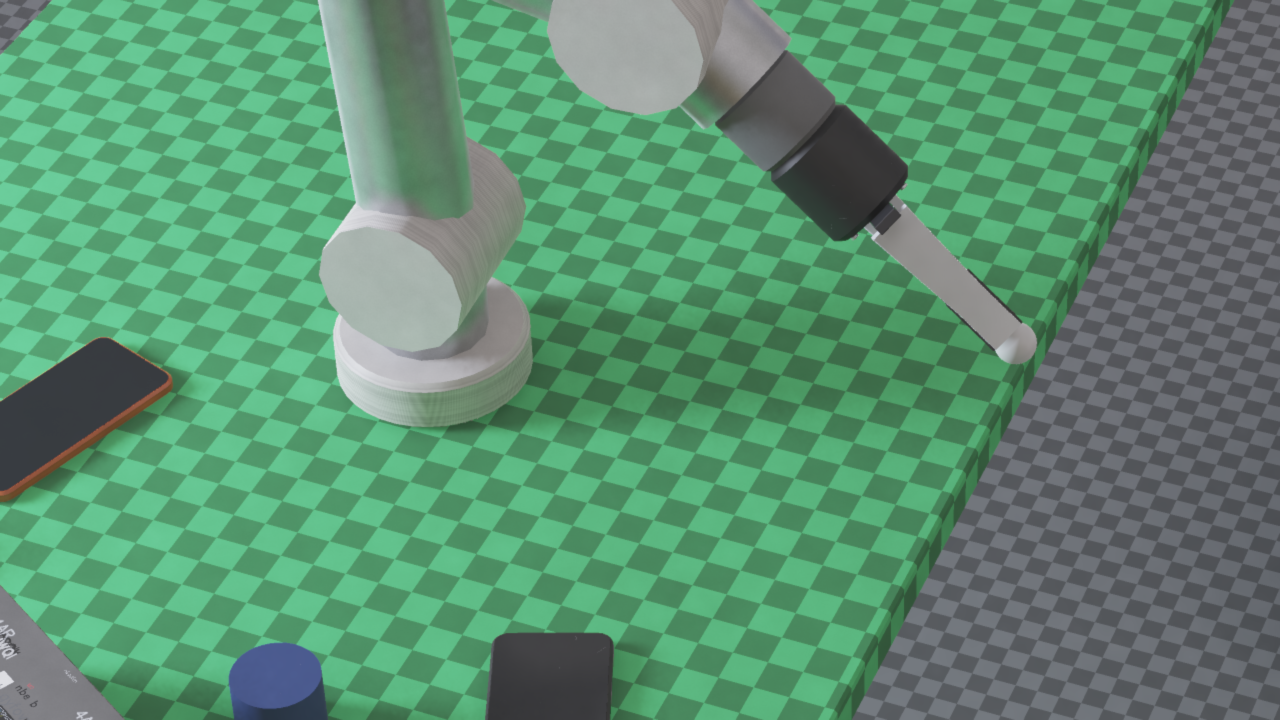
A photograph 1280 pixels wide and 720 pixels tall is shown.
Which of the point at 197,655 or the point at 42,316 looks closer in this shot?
the point at 197,655

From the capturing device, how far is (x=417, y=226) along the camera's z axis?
215.4cm

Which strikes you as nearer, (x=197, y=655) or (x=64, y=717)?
(x=64, y=717)

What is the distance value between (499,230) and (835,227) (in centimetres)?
23.9

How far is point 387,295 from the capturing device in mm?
2180

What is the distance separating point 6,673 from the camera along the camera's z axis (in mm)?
1980

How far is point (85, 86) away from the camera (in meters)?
2.514

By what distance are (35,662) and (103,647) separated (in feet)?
0.374

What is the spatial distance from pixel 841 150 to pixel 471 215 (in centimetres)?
25.2

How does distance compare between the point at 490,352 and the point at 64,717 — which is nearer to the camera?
the point at 64,717

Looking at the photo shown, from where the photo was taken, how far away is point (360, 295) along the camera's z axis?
218.9 cm

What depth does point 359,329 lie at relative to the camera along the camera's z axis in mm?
2207

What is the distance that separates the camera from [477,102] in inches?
97.80

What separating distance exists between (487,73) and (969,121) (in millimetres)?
328

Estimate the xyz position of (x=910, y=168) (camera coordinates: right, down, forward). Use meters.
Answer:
(0.176, -0.124, 2.412)

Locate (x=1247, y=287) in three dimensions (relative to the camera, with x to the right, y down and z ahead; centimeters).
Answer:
(59.9, -7.2, 366.7)

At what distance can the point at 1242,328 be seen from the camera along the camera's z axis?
361.9 centimetres
